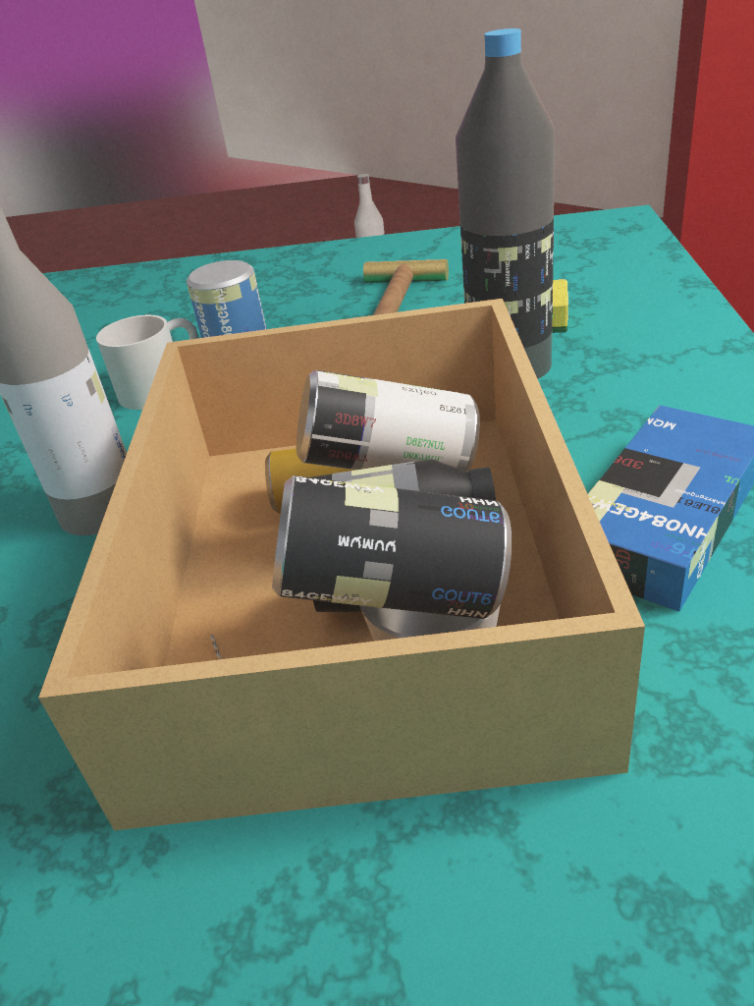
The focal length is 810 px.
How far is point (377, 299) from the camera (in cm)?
104.2
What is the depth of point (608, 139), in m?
3.737
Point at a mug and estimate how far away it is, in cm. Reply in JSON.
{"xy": [138, 357], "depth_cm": 84.3}
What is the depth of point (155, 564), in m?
0.575
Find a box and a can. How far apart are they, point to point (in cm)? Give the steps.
Box: pixel (673, 499), depth ~ 58.7 cm
Can: pixel (383, 423), depth ~ 55.1 cm
Offset in the image plane ~ 21.8 cm
Depth offset = 58.7 - 55.1 = 3.6 cm
Total distance = sqrt(offset in the image plane**2 + depth offset**2) = sqrt(21.8**2 + 3.6**2) = 22.1 cm
